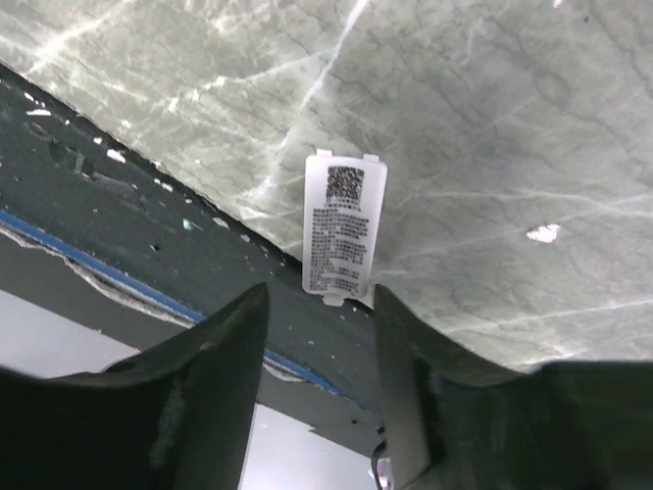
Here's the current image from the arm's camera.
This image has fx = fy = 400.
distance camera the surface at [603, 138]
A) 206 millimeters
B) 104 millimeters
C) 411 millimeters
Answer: B)
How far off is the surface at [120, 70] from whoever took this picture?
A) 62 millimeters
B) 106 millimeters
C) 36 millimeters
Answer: B)
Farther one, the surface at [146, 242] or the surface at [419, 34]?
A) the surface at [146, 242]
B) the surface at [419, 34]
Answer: A)
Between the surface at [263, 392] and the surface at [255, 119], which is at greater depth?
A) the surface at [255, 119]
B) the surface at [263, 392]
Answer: B)
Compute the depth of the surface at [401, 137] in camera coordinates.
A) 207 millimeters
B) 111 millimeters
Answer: B)
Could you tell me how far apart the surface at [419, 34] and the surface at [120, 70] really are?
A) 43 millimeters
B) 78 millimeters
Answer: B)
